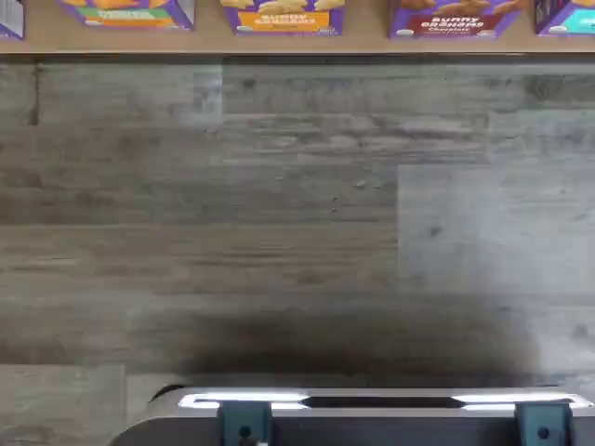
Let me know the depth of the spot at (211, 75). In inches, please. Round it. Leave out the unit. 31
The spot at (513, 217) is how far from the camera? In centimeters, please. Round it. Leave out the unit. 79
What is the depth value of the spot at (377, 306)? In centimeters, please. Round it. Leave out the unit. 79
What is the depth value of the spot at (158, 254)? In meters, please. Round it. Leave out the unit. 0.80
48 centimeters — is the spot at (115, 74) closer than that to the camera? no
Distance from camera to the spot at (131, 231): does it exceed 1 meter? no
